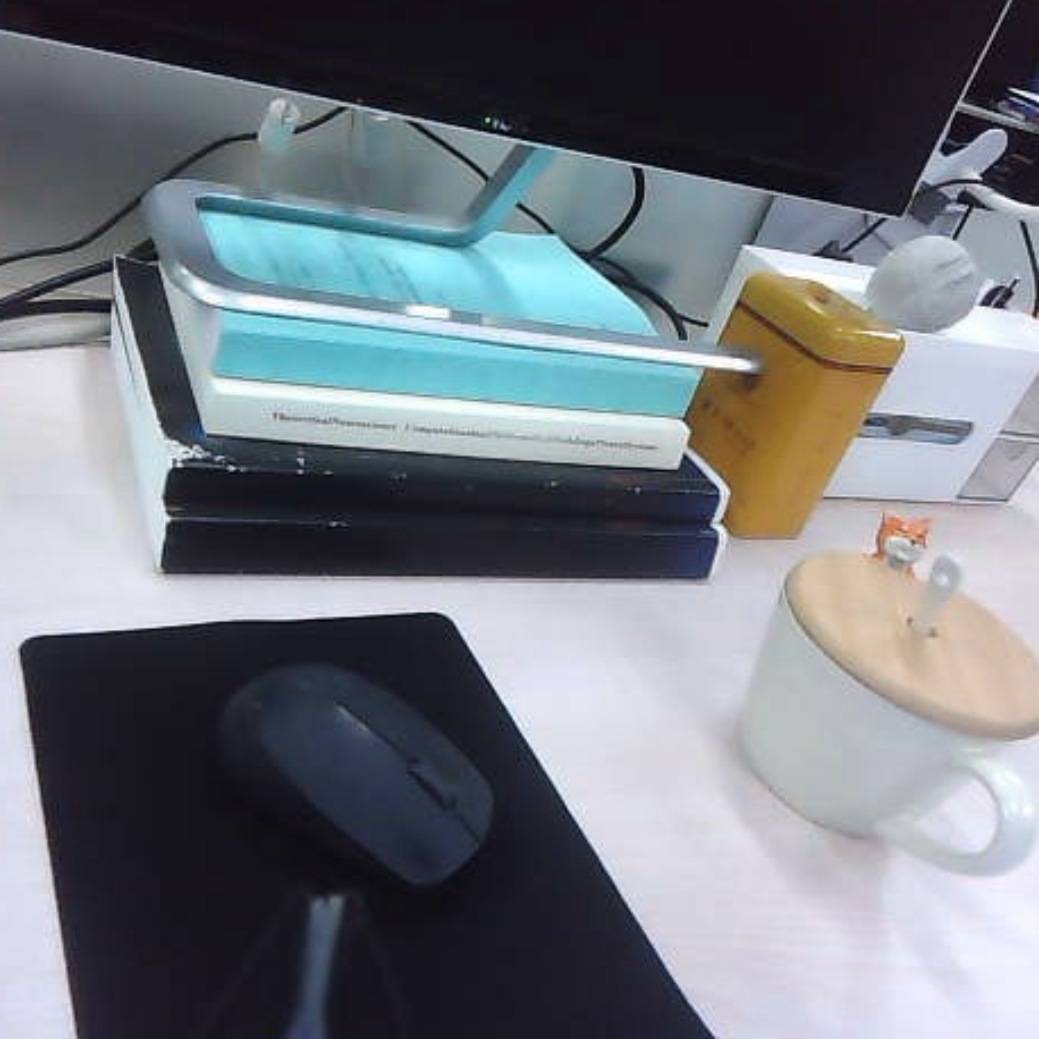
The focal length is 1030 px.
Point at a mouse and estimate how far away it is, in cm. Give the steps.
Position in the image: (355, 767)
Edge pixels: (242, 688), (473, 857)
Size in the image = √((473 - 242)² + (857 - 688)²) = 286 px
True size ≈ 9.4 cm
Depth = focal length × true size / size in the image = 1030 × 9.4 / 286 = 33.9 cm
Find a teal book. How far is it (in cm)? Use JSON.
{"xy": [420, 368], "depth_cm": 47.7}
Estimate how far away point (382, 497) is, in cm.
47.0
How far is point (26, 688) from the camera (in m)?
0.364
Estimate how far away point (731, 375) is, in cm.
60.4
